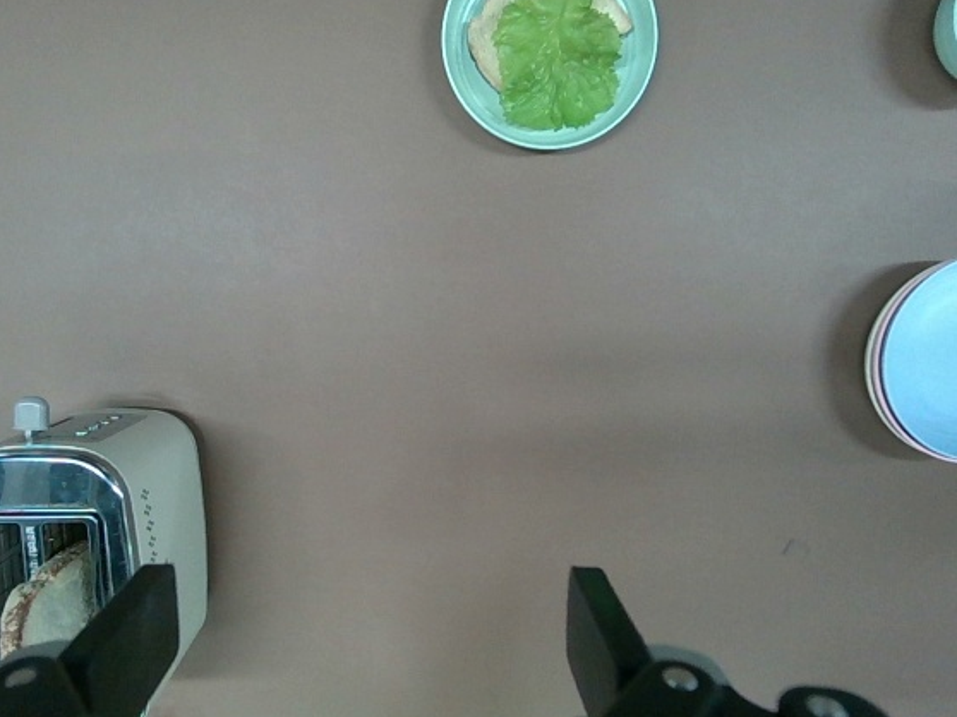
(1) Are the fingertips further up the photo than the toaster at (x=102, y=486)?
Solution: no
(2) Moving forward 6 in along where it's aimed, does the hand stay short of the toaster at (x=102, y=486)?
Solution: yes
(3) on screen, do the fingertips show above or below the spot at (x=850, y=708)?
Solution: above
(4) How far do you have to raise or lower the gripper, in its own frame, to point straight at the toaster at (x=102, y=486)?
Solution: 2.7 in down
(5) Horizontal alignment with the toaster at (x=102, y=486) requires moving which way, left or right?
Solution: left
